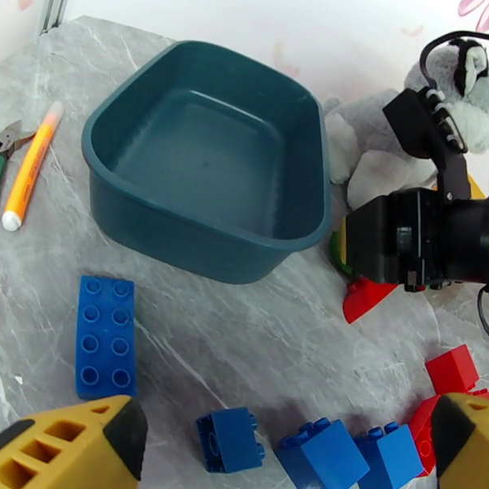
Operator: Looking at the image, is the red lego at 453,372 situated on the gripper's left or right?
A. right B. left
Robot: A
Operator: how much further does the gripper need to advance to be level with the red lego at 453,372
A. 0.20 m B. 0.07 m C. 0.12 m
Robot: C
